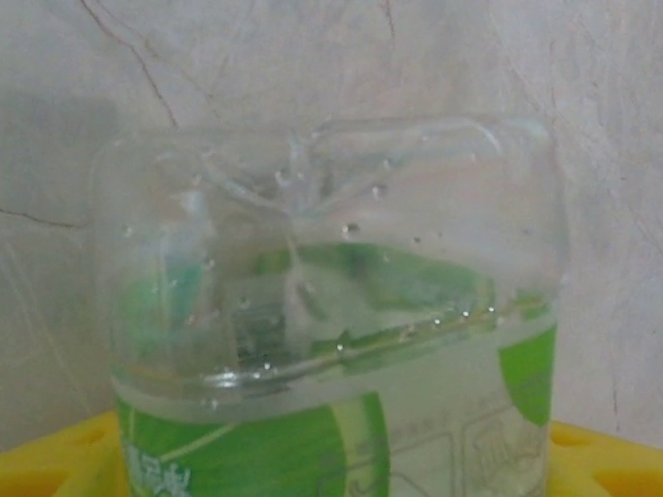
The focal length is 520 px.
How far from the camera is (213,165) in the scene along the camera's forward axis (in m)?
0.097

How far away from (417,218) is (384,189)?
0.012 metres

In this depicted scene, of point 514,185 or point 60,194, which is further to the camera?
point 514,185

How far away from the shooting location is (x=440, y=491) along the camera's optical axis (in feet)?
0.198

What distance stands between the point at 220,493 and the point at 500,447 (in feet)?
0.114

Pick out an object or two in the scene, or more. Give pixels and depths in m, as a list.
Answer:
- green label [266,475]: 0.054 m

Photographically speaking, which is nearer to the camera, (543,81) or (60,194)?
(60,194)

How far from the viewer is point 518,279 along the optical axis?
0.145 m

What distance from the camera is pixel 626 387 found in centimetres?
18.1

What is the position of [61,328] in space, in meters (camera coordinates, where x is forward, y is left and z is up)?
(0.089, 0.047, -0.014)

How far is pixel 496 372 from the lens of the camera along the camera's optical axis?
0.213 ft

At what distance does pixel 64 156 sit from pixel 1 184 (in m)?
0.010

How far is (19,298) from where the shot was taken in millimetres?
85

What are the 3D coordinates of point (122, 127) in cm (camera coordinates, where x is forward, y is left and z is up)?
(8.9, 3.6, 2.1)

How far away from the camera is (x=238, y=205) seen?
9.7 cm

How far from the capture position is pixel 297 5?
0.101m
